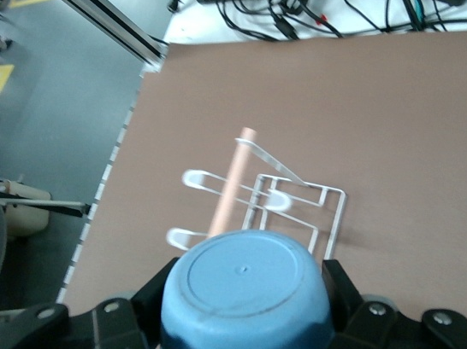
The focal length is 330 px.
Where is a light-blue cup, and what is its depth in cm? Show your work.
Position in the image: (245, 297)
Edges: (163, 294), (327, 294)
Size in pixels = 327 − 163 = 164 px
Physical size ≈ 5.7 cm
Depth = focal length × physical size ÷ size in pixels = 330 × 5.7 ÷ 164 = 11.5 cm
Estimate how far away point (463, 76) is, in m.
0.436
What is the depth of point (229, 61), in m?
0.613
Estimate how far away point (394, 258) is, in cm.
39.4
